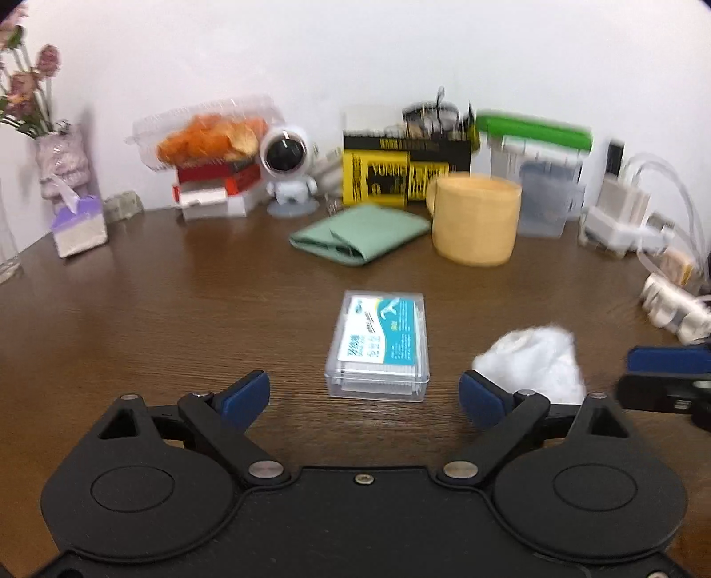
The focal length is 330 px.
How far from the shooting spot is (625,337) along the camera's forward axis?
22.7cm

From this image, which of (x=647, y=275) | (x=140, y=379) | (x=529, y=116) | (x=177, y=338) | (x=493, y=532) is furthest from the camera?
(x=529, y=116)

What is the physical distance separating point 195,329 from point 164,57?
22.93 inches

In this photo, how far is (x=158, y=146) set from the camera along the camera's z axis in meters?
0.411

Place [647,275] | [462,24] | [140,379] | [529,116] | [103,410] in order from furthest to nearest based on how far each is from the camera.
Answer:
[529,116], [462,24], [647,275], [140,379], [103,410]

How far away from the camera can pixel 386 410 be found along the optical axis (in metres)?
0.184

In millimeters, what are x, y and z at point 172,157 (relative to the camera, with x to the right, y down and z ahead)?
(-290, -206, 413)

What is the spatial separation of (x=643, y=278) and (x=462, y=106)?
0.396 metres

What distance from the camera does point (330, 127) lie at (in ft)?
1.711

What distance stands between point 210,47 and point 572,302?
2.245ft

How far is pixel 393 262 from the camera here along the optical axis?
0.341 meters

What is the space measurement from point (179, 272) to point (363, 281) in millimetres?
208

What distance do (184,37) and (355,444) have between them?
705 mm

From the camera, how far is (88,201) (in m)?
0.419

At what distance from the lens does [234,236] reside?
1.358 ft

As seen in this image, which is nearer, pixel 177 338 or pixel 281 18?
pixel 177 338

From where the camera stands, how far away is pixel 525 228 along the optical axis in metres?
0.410

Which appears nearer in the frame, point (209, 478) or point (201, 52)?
point (209, 478)

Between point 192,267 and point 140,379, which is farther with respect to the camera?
point 192,267

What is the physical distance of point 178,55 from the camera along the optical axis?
43.9cm

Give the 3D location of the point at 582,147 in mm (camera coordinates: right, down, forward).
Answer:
(288, -193, 340)

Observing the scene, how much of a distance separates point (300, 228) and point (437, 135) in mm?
250

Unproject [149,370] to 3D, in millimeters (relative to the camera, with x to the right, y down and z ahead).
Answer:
(-157, 56, 203)
